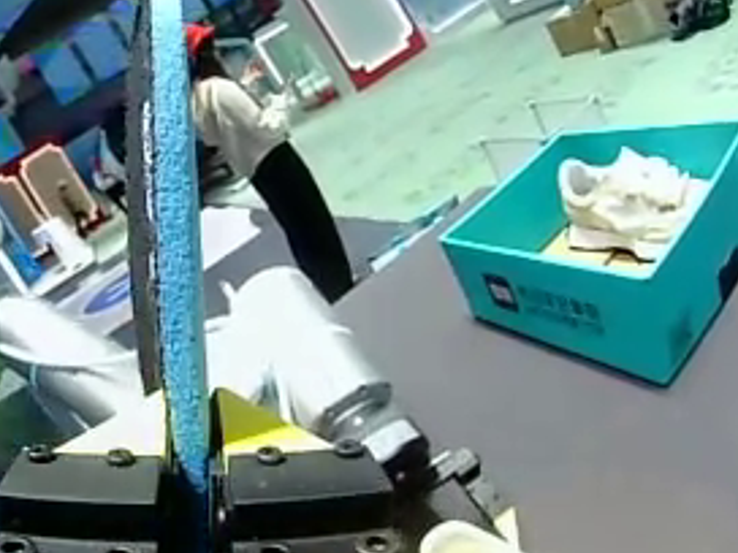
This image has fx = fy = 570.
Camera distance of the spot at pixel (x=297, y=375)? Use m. 0.533 m
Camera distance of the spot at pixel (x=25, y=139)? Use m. 6.813 m
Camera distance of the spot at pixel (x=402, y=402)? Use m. 0.780 m
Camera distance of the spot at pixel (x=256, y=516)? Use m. 0.081 m
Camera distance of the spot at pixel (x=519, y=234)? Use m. 0.887 m
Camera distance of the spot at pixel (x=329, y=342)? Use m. 0.549 m
